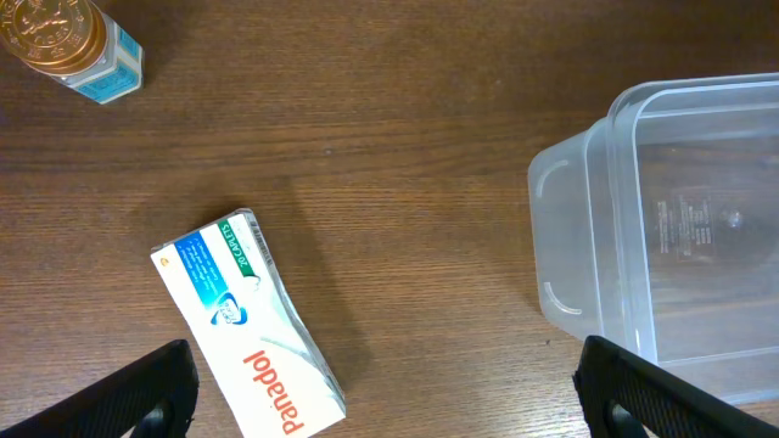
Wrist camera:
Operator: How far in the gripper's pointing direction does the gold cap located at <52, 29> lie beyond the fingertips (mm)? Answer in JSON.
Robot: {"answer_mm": 117}
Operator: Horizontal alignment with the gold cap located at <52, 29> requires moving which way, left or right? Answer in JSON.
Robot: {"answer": "left"}
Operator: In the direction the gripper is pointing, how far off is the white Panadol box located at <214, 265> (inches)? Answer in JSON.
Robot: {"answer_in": 3.6}
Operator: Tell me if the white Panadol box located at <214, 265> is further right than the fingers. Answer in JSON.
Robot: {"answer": false}
